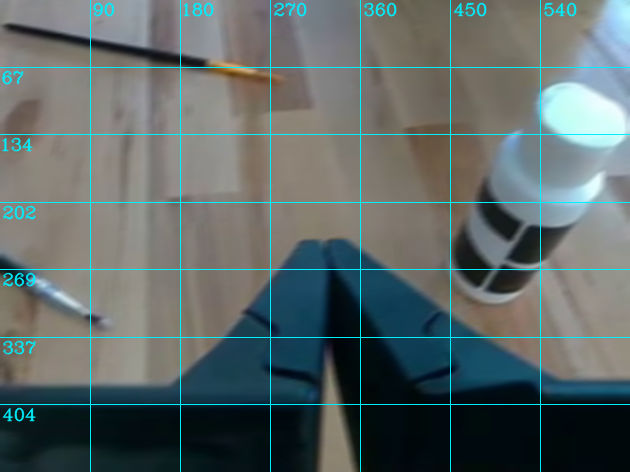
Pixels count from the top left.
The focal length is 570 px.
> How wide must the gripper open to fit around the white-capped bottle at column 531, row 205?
around 3.3 centimetres
